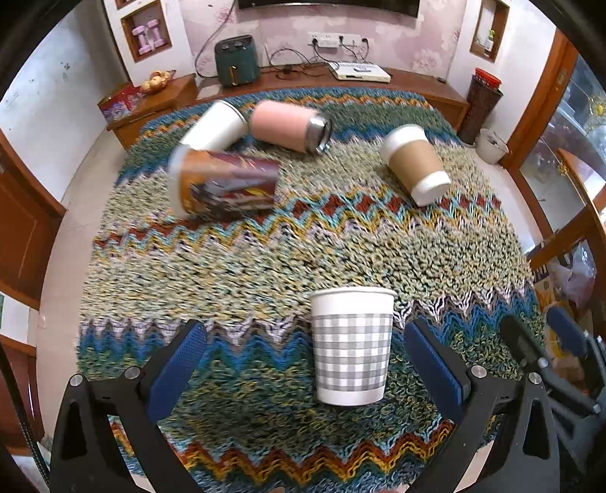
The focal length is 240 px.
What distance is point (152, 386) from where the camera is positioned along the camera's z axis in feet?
0.193

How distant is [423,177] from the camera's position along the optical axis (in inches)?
9.08

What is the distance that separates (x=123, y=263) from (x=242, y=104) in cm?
36.4

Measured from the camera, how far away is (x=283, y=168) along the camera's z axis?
0.304 m

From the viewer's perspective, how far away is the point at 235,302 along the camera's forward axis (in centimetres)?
22.2

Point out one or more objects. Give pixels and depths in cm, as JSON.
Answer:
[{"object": "gingham paper cup", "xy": [352, 347], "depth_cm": 14.5}, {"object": "zigzag-knit-covered bench", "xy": [287, 244], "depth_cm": 24.8}]

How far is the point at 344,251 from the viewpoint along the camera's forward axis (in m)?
0.244

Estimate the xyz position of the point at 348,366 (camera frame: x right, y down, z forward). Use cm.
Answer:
(3.1, 8.0, 14.2)

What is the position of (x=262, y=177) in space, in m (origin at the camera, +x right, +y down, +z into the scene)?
(-0.041, -0.069, 0.226)

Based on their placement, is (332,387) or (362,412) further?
(362,412)

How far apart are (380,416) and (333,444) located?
0.051 m

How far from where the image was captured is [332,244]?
0.815 feet

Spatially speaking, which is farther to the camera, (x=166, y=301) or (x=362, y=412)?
(x=166, y=301)

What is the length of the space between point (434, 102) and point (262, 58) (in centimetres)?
110.4

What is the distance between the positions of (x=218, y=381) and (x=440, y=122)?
552 mm

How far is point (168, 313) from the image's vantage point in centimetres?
21.6

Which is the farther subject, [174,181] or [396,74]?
[396,74]

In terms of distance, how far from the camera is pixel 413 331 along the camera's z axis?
9.6cm
